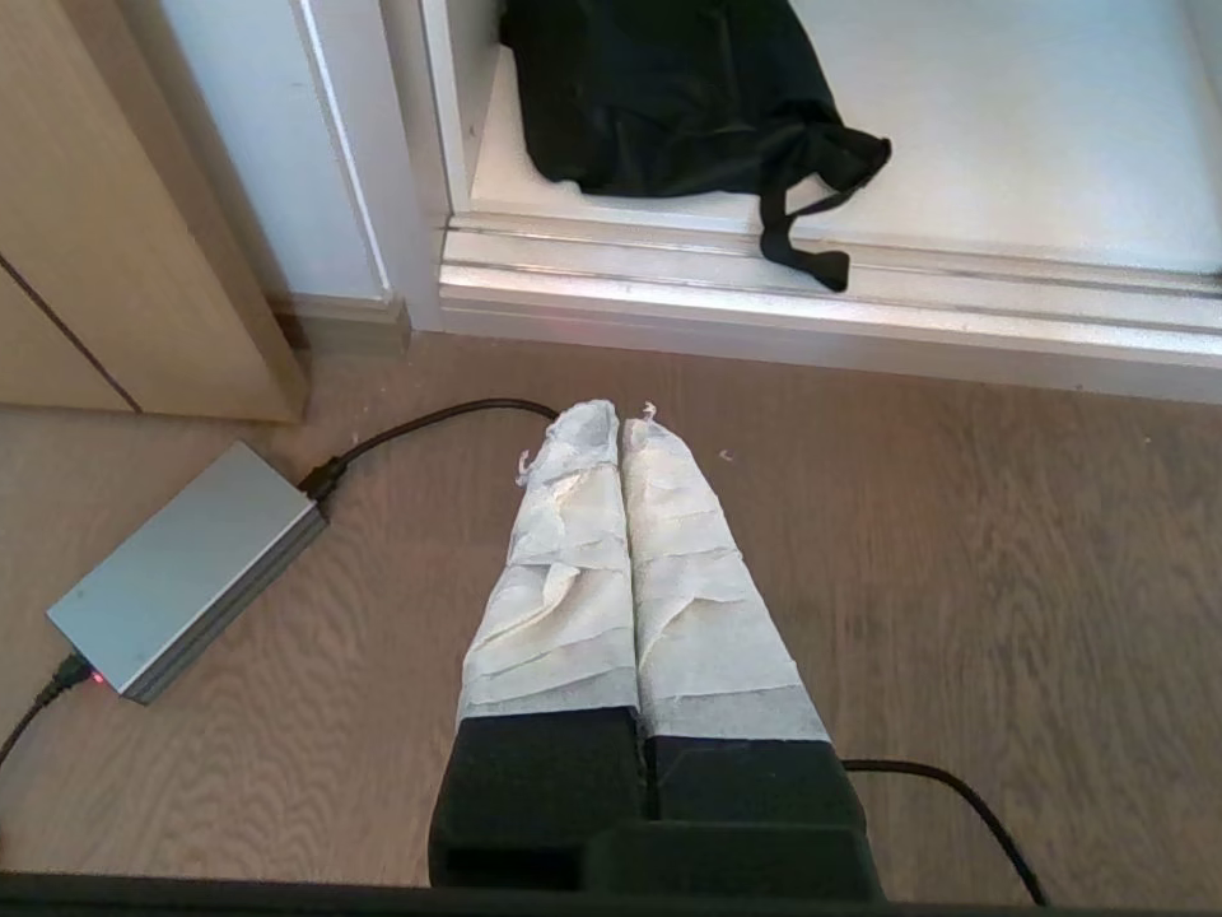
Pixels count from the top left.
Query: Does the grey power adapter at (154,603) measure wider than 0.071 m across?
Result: yes
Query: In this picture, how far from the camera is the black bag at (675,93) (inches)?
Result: around 32 in
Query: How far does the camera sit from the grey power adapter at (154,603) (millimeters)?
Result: around 692 mm
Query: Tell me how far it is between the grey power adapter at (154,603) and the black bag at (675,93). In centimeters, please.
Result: around 68 cm
